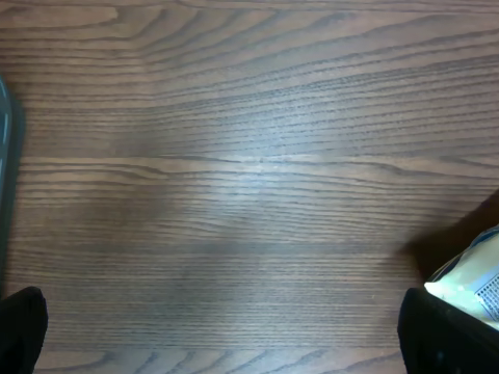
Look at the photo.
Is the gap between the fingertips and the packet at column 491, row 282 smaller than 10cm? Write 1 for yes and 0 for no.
0
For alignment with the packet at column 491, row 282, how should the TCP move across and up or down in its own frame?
right: 18.9cm, down: 8.7cm
